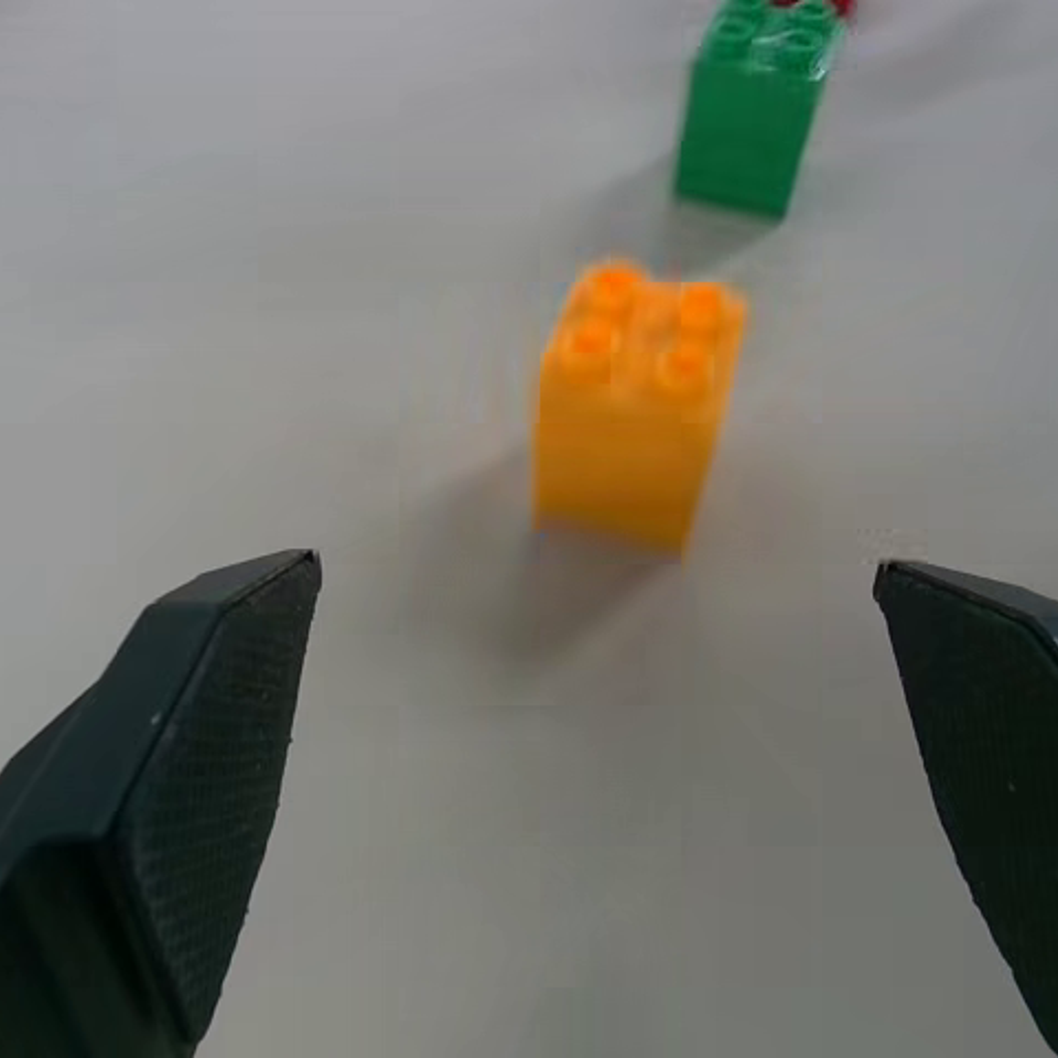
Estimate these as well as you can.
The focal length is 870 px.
Input: Do you know how wide the block at (640, 358) is?
[A] 17 mm [B] 58 mm [C] 10 mm [D] 32 mm
Output: [D] 32 mm
